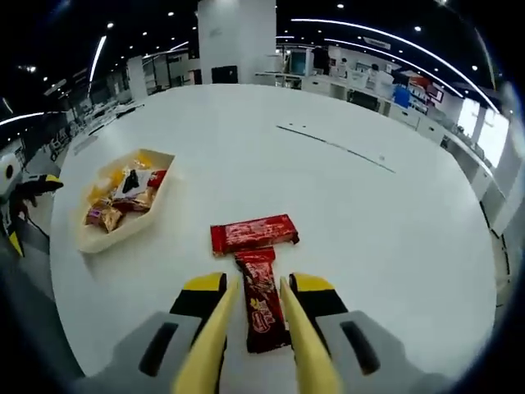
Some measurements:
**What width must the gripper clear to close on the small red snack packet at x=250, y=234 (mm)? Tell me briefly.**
Just about 29 mm.

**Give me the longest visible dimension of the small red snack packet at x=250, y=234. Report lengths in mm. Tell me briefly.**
My estimate is 83 mm.

